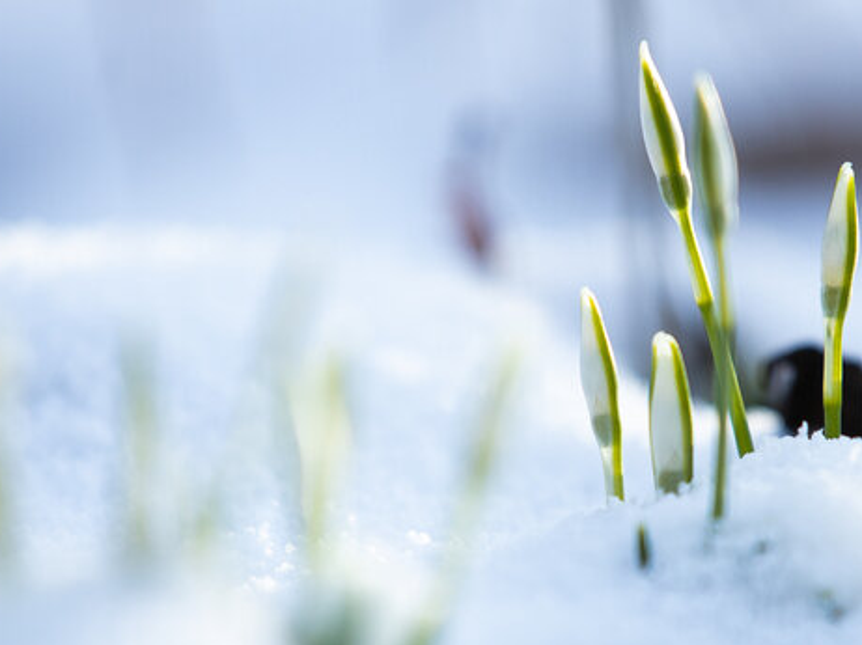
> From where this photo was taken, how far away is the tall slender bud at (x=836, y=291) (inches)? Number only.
9.6
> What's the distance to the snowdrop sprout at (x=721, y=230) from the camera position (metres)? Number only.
0.235
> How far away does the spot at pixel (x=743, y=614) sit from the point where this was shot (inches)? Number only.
8.9
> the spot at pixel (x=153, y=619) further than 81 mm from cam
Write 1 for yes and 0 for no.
1
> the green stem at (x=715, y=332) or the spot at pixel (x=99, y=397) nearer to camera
green stem at (x=715, y=332)
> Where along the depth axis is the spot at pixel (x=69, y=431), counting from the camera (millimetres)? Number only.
332
